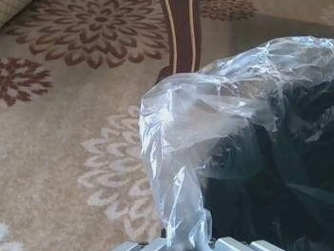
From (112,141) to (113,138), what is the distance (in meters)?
0.014

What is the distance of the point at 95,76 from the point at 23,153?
0.311m

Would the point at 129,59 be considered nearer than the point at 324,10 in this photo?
Yes

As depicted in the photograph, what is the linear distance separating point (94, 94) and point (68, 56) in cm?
18.9

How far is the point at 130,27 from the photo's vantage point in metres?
1.195

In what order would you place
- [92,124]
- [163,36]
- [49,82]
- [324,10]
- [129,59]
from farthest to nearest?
[324,10], [163,36], [129,59], [49,82], [92,124]

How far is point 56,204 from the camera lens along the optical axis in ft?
2.086

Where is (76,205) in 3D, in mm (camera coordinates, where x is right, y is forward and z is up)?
(-156, 638, -139)

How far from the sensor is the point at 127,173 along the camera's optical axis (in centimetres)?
71.0

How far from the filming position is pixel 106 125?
813 millimetres

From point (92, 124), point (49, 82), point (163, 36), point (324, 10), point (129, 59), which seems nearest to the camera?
point (92, 124)

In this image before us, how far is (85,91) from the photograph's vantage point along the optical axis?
0.905 metres

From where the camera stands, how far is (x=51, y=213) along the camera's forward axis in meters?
0.621

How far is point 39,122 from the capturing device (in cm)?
80.1

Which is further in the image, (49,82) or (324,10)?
(324,10)

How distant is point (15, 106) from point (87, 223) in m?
0.365

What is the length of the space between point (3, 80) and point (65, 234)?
1.593 feet

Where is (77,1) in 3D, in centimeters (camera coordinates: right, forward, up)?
(-31.0, 131.5, 42.6)

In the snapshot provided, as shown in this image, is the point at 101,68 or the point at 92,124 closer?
the point at 92,124

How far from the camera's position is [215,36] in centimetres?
120.6

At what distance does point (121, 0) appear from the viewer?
4.449ft

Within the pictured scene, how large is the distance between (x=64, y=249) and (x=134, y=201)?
14.6cm

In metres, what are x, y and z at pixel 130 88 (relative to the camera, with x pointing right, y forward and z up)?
(-0.091, 0.934, 0.090)
